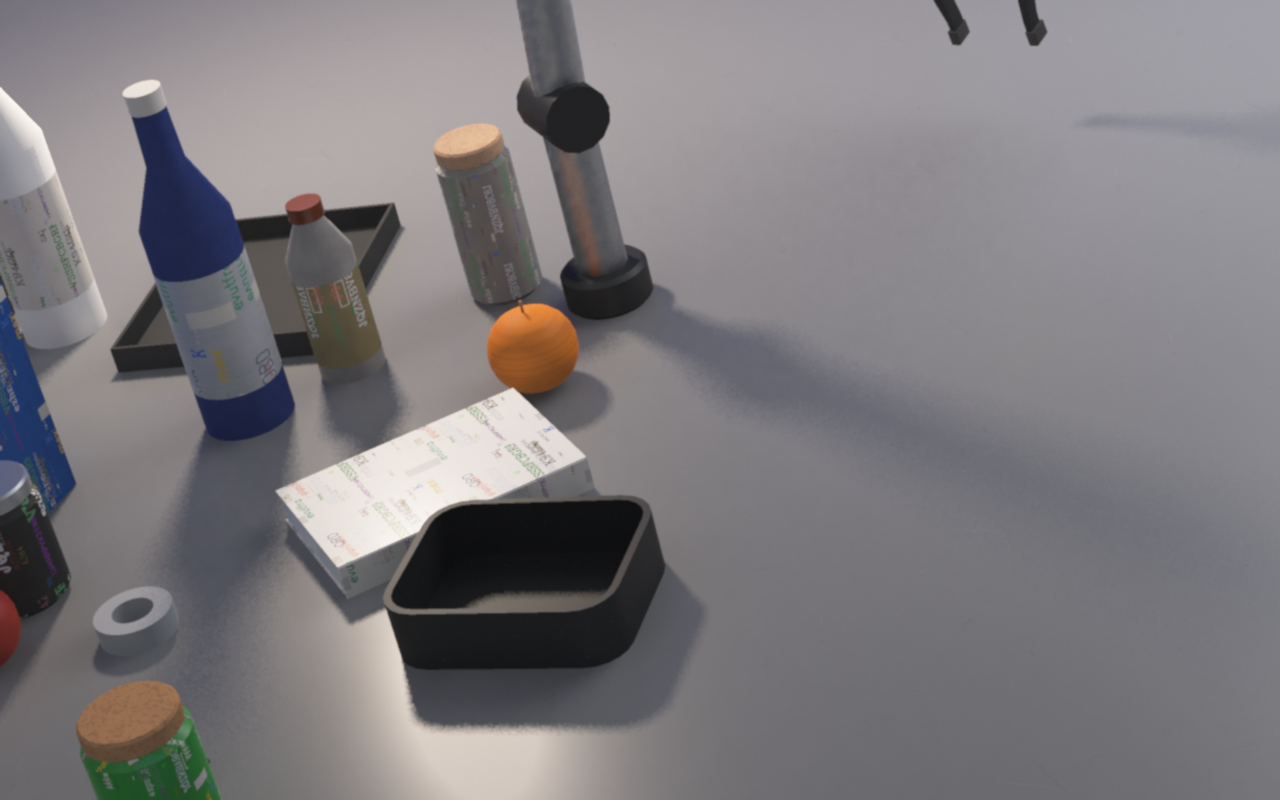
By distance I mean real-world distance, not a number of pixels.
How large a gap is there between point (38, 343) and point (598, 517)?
2.387 feet

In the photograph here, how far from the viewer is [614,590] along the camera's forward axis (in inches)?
75.27

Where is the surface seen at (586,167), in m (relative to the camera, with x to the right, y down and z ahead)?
(-0.043, -0.188, 2.293)

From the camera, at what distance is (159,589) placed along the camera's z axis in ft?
6.877

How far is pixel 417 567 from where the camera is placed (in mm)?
2014

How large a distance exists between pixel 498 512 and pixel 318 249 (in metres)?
0.358

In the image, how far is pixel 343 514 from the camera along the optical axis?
83.23 inches

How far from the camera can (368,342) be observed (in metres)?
2.342

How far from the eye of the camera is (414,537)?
6.791 feet

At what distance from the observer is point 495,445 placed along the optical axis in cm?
215.3

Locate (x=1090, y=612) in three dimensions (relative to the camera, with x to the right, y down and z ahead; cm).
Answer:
(29.6, 13.9, 185.6)

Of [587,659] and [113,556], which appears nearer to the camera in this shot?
[587,659]

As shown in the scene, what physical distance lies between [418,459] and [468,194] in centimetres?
28.9

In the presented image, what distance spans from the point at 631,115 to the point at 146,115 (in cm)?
62.8

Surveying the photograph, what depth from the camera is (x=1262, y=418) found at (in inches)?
79.09

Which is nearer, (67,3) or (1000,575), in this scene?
(1000,575)

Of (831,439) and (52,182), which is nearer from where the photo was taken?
(831,439)

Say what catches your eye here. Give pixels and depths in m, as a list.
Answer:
- bottle [206, 283]: 2.234 m
